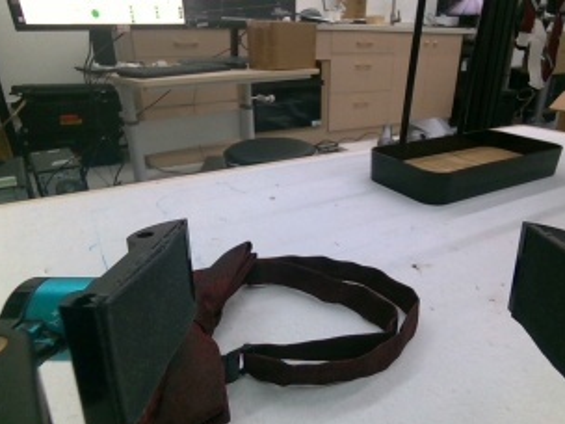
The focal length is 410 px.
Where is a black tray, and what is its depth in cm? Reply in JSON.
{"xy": [433, 188], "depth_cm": 34.9}
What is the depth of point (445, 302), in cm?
22.5
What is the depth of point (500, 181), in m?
0.385
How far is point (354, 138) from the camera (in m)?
2.939
